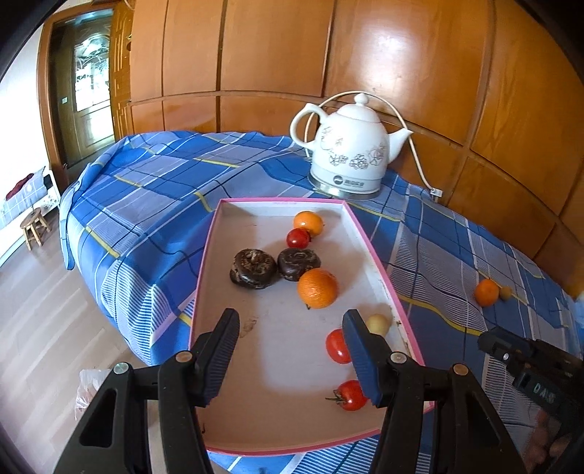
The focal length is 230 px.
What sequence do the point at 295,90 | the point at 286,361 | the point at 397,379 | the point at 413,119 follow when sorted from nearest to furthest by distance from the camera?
the point at 397,379 → the point at 286,361 → the point at 413,119 → the point at 295,90

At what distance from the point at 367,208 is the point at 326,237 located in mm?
125

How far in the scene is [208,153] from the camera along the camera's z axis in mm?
528

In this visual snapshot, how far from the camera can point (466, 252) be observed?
1.077ft

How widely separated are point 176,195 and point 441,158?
59.5 centimetres

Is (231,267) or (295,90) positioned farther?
(295,90)

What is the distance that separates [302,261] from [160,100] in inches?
40.95

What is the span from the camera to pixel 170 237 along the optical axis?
274 millimetres

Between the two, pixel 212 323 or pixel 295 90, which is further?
pixel 295 90

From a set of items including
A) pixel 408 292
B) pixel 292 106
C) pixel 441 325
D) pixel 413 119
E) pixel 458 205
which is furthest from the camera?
pixel 292 106

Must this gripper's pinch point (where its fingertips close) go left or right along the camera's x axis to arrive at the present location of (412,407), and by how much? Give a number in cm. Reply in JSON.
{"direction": "right", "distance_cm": 3.7}

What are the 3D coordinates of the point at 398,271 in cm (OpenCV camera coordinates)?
(14.2, 2.2, 27.0)

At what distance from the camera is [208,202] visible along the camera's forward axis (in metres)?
0.332

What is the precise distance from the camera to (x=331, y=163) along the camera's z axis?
1.213 ft

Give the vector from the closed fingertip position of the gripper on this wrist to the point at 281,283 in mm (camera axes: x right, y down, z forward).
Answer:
(-9, -4, 109)

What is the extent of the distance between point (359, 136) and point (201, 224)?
289 millimetres

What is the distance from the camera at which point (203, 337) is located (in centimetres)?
8.6

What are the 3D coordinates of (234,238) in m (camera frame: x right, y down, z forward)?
(-0.072, -0.020, 0.285)

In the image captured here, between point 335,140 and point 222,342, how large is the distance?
1.198ft

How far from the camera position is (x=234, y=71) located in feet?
1.708

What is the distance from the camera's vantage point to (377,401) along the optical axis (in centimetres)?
6.0

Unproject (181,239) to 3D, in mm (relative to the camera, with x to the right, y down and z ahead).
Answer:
(-137, -19, 261)

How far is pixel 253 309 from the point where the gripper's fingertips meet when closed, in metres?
0.091

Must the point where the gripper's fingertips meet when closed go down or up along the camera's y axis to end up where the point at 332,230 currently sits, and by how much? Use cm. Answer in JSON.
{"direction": "up", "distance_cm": 6.8}

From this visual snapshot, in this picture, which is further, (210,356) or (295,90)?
(295,90)

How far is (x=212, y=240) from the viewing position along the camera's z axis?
25.3 cm

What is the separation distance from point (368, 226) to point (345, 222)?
4.9 cm
